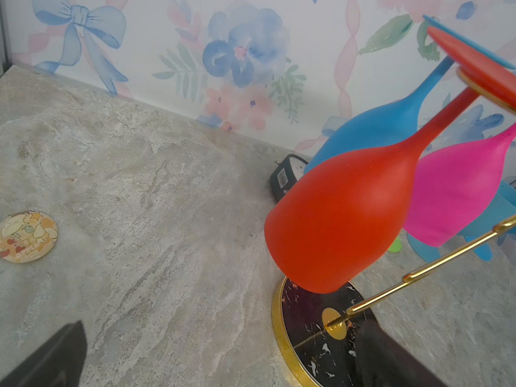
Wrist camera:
> If the hand sits mid-frame, which side of it, left or right, has less room to spare because of the round coaster near [25, 236]?
left
> If a wipe transition reveals the image starting from the right edge, is the gripper revealed after or before the dark alarm clock?
after
